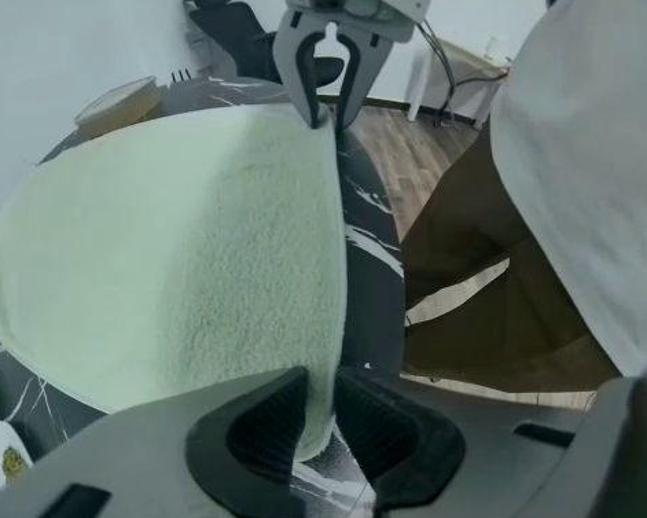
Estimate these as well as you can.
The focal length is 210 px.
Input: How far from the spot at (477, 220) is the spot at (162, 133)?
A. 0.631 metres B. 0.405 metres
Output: B. 0.405 metres
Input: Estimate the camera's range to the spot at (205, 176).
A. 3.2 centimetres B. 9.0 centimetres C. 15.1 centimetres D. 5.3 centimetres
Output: C. 15.1 centimetres
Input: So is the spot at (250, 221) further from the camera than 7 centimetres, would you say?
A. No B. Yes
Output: B. Yes
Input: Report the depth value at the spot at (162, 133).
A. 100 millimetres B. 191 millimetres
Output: B. 191 millimetres
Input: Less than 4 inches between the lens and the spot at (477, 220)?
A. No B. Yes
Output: A. No
